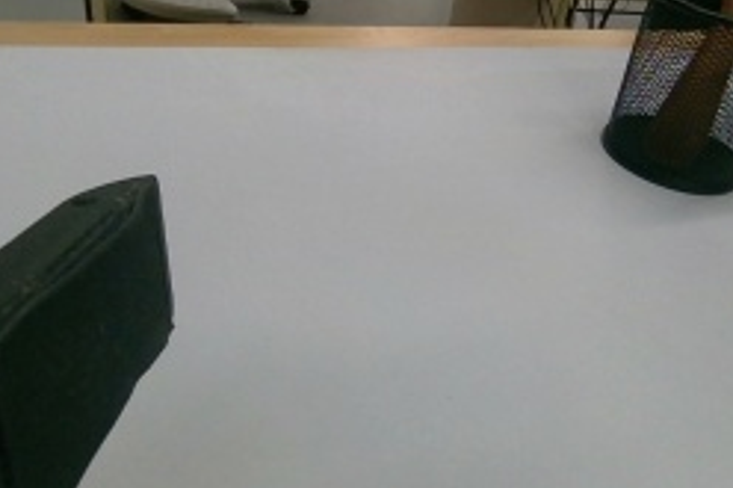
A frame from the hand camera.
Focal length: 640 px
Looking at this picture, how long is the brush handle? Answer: 7.9 cm
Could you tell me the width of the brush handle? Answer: 2.5 cm
